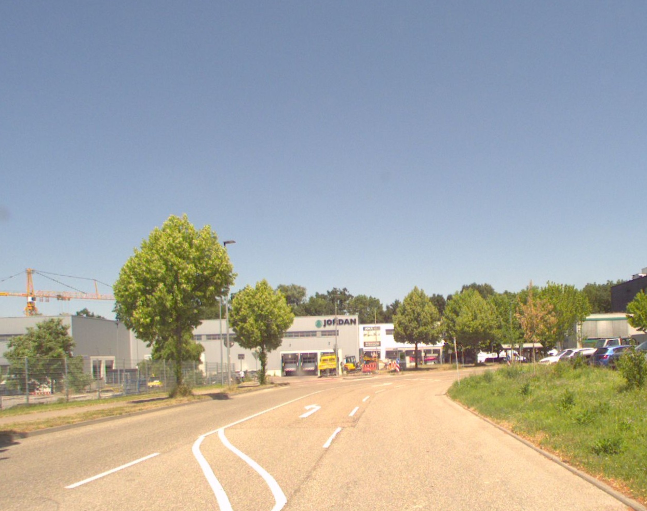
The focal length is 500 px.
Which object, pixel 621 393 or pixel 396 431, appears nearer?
pixel 396 431

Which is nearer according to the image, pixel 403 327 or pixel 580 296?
pixel 580 296

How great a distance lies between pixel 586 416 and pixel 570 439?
1453 millimetres

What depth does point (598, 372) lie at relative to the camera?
1874cm

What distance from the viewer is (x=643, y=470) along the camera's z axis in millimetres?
5341

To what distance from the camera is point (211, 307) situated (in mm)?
24496

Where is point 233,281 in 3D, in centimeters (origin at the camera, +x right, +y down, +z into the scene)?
(-374, 117, 2229)

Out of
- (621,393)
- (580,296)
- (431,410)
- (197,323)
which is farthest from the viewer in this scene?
(580,296)

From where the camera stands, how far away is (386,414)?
1478cm

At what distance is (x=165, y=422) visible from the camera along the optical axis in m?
13.7

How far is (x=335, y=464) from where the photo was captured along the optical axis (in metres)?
7.21

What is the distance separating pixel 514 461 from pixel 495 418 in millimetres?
5141

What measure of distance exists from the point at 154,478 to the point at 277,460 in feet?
6.10

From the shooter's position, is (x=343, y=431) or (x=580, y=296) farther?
(x=580, y=296)

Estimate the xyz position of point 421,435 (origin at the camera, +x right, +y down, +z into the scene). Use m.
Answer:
(2.06, 3.68, 9.90)

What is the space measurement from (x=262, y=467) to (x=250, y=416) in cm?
792

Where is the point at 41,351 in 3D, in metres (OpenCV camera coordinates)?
(-29.17, 10.21, 55.41)

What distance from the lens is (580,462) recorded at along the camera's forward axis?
20.8 feet

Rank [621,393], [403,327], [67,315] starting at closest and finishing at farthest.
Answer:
[621,393], [403,327], [67,315]

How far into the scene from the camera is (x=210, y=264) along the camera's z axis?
21.7 metres

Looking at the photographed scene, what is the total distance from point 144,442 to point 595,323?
7868 centimetres

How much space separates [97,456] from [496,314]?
58680 millimetres

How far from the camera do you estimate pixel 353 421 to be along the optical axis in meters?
13.2
